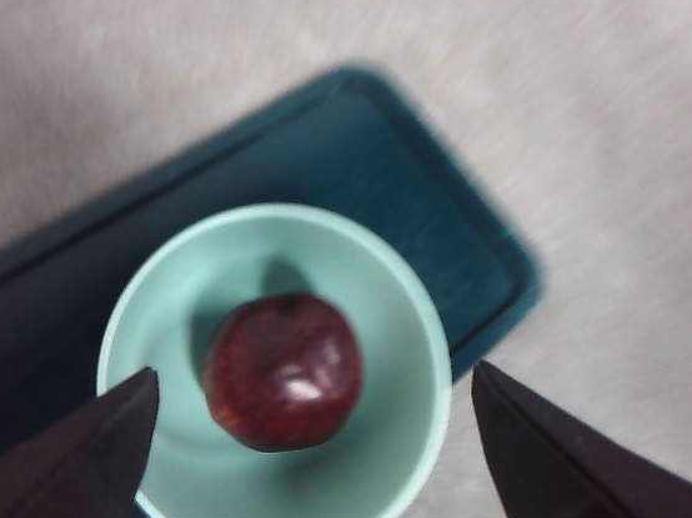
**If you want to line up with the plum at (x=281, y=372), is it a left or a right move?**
From what I can see, left.

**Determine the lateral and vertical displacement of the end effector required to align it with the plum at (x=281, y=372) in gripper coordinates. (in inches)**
Move the gripper 0.6 inches to the left and 1.8 inches down.

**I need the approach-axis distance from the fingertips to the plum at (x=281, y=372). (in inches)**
About 2.9 inches, forward only.

